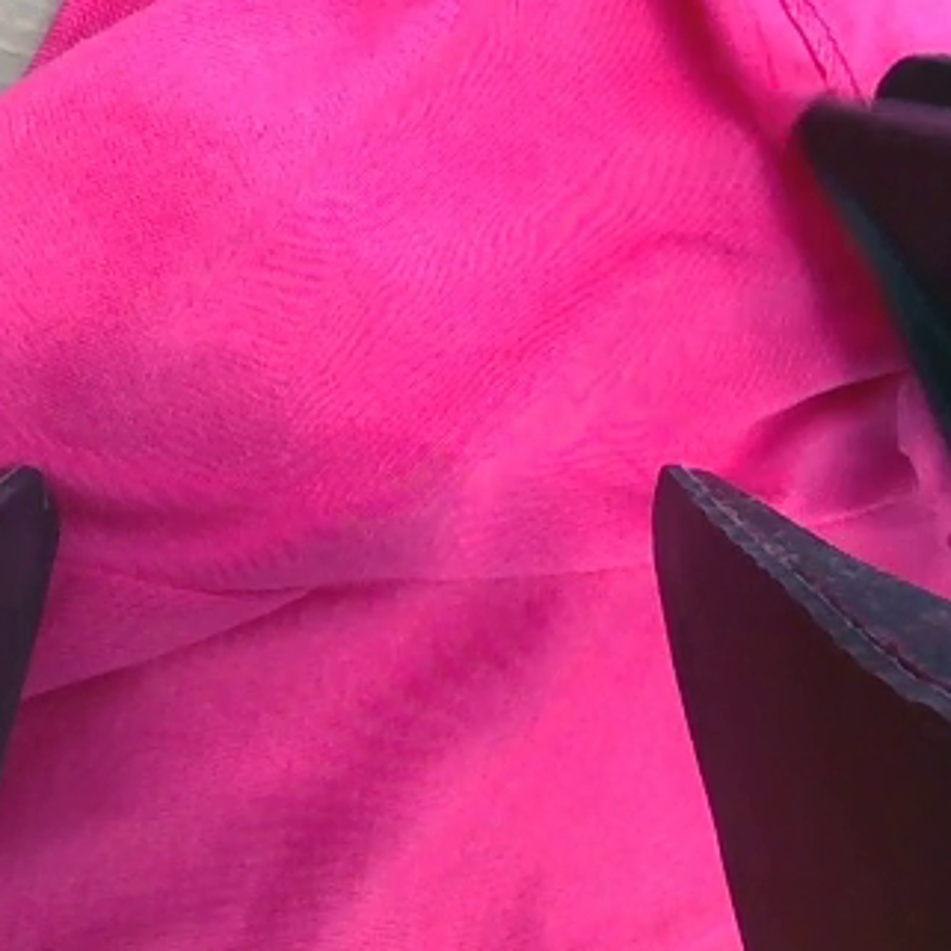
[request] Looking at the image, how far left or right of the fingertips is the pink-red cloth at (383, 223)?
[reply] From here, 0.4 cm right.
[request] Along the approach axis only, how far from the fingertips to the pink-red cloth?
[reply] Around 4.4 cm forward.
